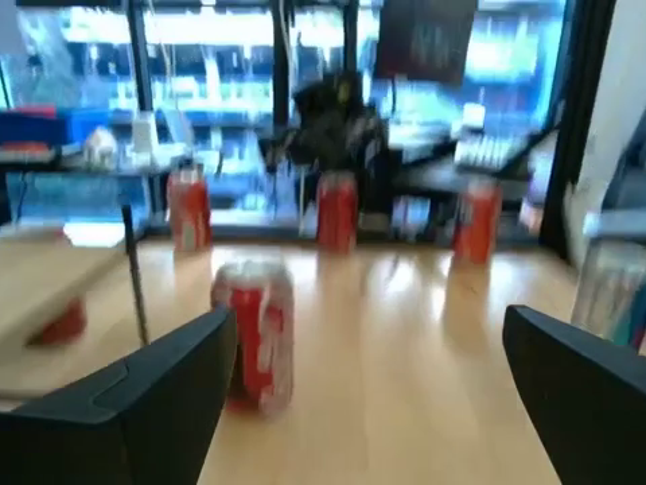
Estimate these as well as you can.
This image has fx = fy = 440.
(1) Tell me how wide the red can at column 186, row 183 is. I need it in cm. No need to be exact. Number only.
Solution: 6
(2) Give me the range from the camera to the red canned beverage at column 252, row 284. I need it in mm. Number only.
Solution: 319
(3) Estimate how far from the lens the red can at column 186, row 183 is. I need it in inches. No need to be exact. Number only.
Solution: 27
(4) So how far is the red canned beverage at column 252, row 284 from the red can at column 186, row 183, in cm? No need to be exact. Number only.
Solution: 43
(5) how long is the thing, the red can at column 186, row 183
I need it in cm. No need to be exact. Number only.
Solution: 13
